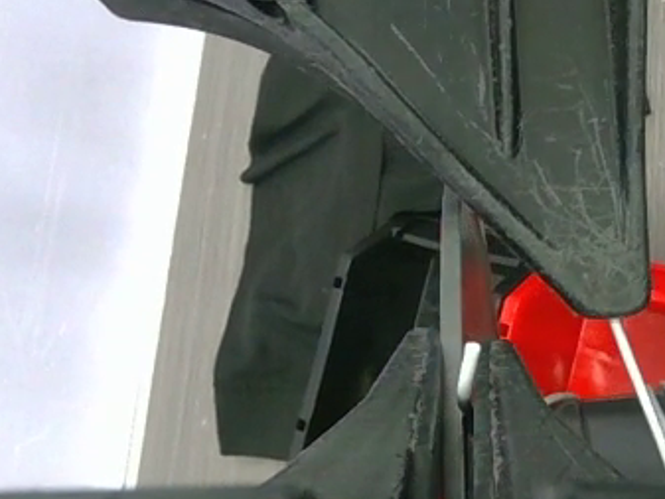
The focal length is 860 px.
closer one? the point at (369,462) / the point at (48,350)
the point at (369,462)
Of the point at (296,71) and the point at (237,20), which is a longer way from the camera?
the point at (296,71)
Between the point at (523,419) and the point at (510,14), which is at greater depth?
the point at (510,14)
Depth reading at the point at (431,105)? No need to be exact.
about 0.15 m
How far is the point at (296,71) located from the point at (237,20)? No need to be exact.
about 0.50 m
If I drew a straight line from the point at (510,14) to the point at (523,419), how long would it be? No need to be exact.
about 0.07 m
